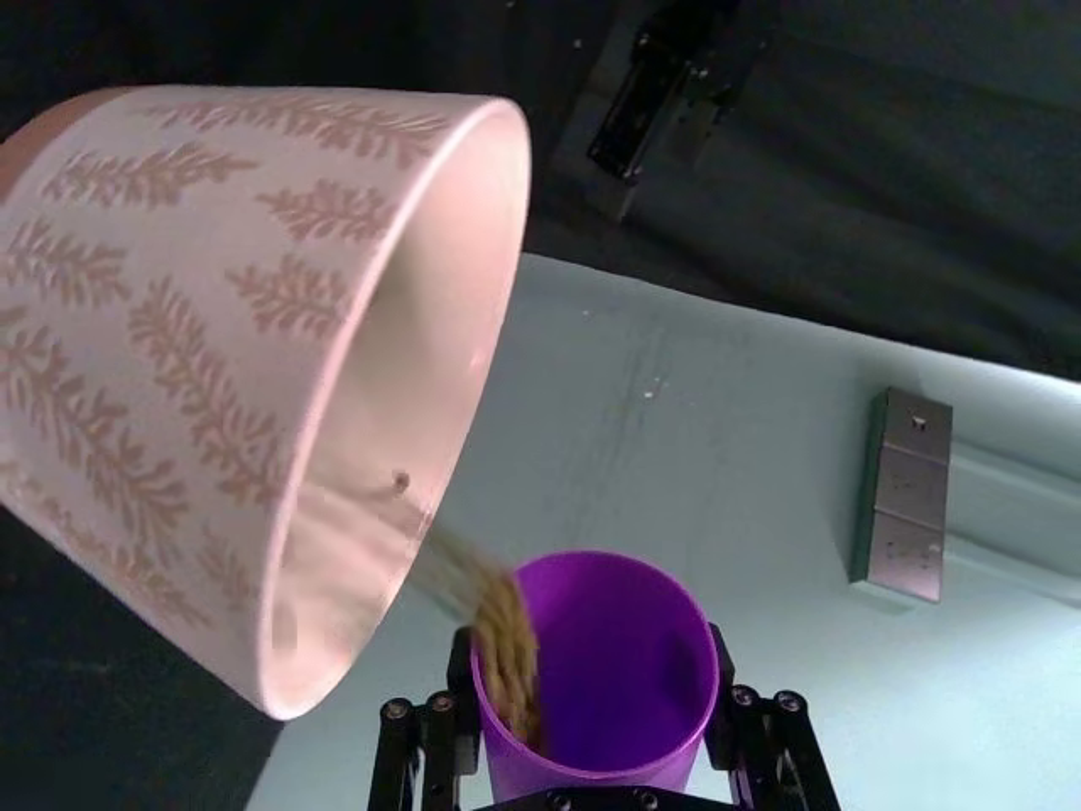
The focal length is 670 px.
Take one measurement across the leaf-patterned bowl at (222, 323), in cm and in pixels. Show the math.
Real size ≈ 10.6 cm
Opposite edges: (262, 89), (269, 716)
Apparent size = √((269 - 262)² + (716 - 89)²) = 627 px
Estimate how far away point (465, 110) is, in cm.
10.5
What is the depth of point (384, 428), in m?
0.202
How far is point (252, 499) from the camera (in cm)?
8.6
